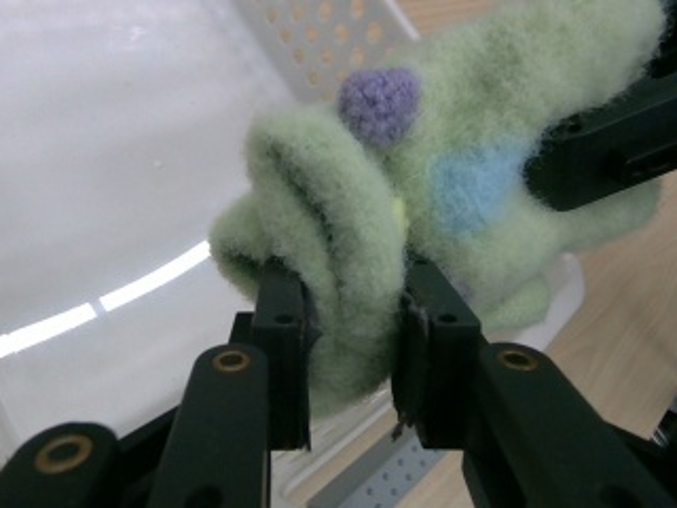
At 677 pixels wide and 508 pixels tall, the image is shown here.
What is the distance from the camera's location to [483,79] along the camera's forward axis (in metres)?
0.089

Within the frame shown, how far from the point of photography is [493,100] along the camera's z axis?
8.9 cm

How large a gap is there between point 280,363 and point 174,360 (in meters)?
0.128

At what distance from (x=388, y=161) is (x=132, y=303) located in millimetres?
140

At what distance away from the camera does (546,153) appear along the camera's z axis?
9.1cm

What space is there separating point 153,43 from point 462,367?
0.241m

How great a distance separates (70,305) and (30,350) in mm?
21

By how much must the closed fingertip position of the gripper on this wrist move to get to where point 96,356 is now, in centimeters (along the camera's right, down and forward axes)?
(-9.6, 3.2, 5.7)

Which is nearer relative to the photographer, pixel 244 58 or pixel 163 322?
pixel 163 322

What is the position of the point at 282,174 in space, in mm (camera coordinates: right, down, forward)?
(-10, -15, 84)

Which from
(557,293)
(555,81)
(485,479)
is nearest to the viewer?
(485,479)

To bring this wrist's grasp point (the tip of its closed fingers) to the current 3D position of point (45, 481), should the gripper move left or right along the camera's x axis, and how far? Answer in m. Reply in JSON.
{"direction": "left", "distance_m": 0.034}

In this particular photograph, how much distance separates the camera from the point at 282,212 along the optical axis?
0.085 m

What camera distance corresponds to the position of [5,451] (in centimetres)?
13.7

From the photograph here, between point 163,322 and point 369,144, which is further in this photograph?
point 163,322

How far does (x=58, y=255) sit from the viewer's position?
0.583 ft

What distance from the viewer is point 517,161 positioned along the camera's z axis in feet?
0.299

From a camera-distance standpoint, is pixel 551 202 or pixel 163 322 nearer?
pixel 551 202

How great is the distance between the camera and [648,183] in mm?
134

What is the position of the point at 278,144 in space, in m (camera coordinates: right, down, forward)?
(-0.011, -0.020, 0.082)

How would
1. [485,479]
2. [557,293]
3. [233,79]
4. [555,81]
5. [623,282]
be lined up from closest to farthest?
1. [485,479]
2. [555,81]
3. [557,293]
4. [233,79]
5. [623,282]

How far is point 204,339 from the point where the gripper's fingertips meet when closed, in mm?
104

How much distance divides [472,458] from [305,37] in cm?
23.3

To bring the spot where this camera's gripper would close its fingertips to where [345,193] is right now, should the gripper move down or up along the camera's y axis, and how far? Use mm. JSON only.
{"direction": "up", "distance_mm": 18}

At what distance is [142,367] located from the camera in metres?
0.177

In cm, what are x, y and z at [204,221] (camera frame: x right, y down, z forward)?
(-6.4, -1.6, 21.4)

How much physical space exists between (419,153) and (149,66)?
0.199 metres
